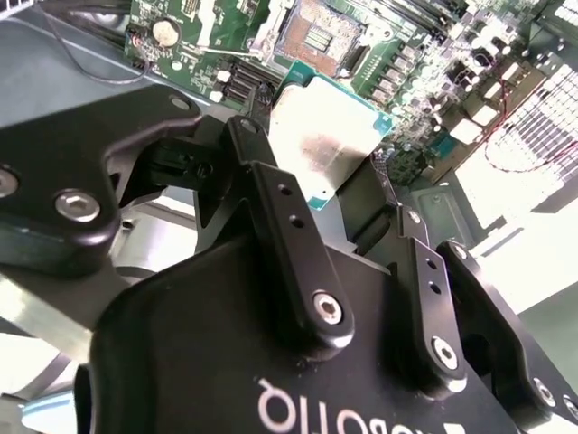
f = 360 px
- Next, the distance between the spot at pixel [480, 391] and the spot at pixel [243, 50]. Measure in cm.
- 29.4 cm
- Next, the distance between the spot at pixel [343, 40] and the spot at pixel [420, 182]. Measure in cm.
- 15.6 cm
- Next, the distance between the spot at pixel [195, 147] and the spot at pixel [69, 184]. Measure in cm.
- 4.7 cm
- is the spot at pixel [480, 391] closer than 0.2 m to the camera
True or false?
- true
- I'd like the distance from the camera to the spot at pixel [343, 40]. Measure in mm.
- 289 mm
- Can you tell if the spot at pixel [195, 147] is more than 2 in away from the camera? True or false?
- true
